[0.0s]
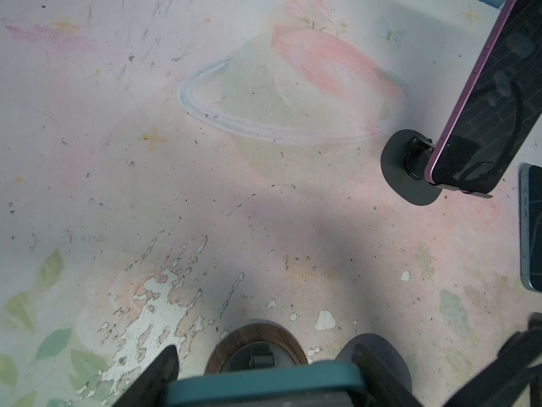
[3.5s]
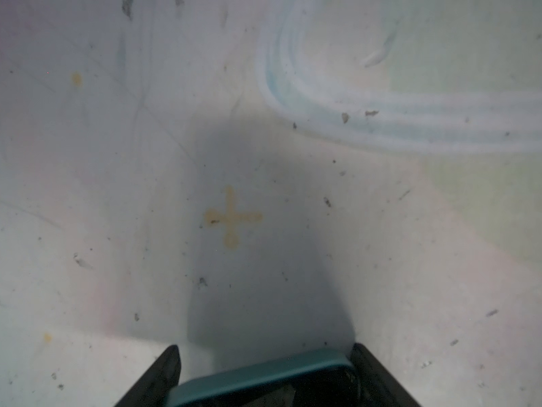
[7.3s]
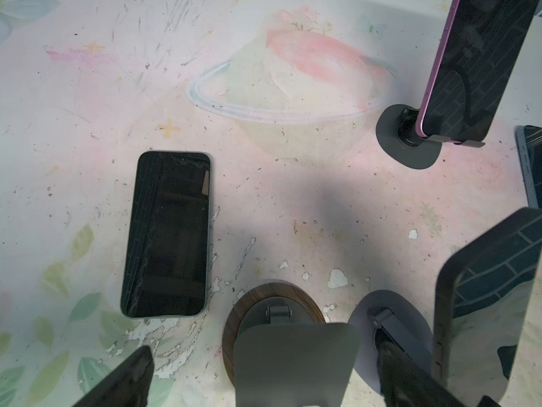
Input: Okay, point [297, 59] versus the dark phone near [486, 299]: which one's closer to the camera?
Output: the dark phone near [486, 299]
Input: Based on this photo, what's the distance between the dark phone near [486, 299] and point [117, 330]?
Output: about 9.9 inches
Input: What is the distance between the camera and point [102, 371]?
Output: about 6.8 inches
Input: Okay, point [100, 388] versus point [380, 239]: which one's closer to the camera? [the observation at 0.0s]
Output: point [100, 388]
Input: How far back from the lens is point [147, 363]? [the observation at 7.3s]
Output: about 3.2 inches
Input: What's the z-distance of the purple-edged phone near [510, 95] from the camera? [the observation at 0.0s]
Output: about 7.5 inches
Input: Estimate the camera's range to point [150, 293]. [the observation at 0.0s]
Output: about 7.5 inches
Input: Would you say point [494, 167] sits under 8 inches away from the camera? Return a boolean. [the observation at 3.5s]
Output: true
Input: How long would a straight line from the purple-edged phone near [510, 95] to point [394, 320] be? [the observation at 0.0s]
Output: about 7.9 inches
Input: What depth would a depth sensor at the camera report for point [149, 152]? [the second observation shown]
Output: about 3.8 inches
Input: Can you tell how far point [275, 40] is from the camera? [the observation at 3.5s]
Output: about 3.4 inches
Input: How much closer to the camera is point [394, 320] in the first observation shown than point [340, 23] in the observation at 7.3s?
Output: 4.8 inches
